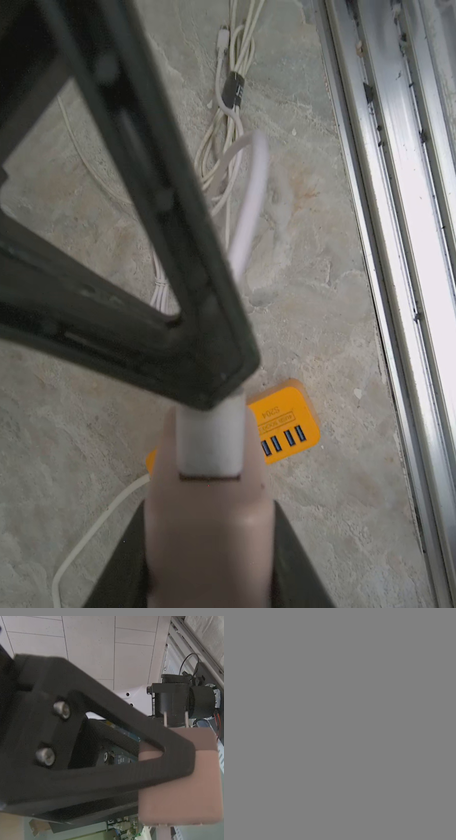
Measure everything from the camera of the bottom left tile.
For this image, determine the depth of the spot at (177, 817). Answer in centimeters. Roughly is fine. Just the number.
8
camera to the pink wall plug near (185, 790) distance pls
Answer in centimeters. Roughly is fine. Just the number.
9
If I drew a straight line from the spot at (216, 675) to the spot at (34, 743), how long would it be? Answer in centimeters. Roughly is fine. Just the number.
40
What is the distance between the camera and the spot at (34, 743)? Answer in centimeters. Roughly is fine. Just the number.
9
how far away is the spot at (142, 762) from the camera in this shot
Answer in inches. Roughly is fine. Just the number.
4
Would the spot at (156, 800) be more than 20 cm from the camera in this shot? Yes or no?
no
